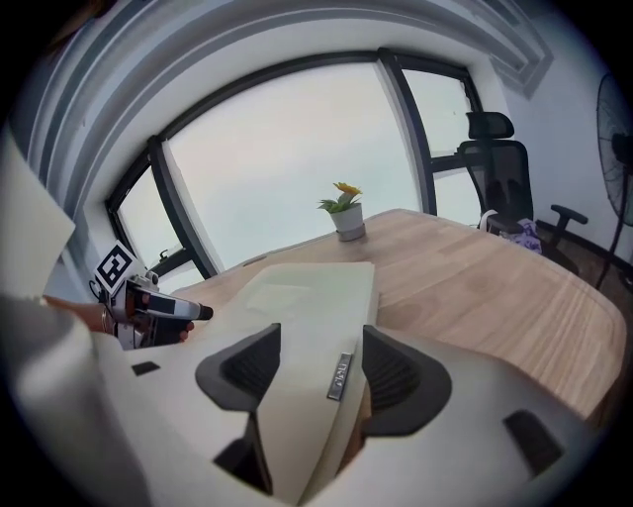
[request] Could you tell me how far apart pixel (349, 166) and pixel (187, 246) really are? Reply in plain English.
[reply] About 122.5 centimeters.
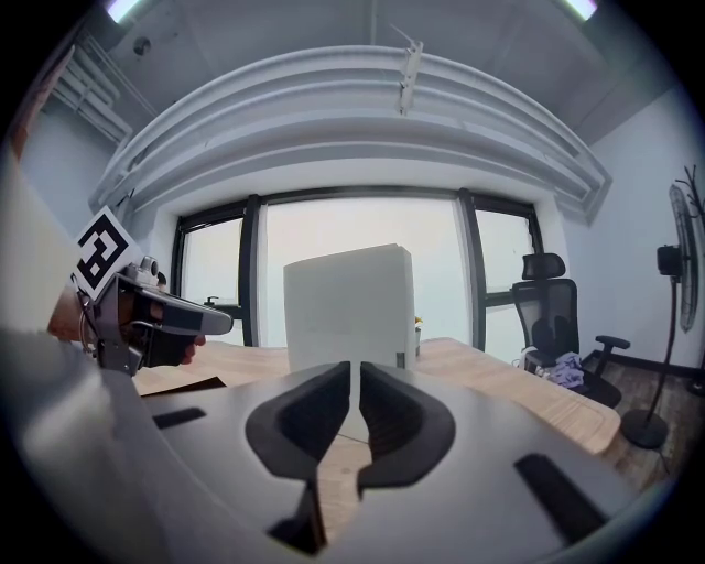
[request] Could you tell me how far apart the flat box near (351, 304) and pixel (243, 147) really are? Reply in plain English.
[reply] About 140.4 centimeters.
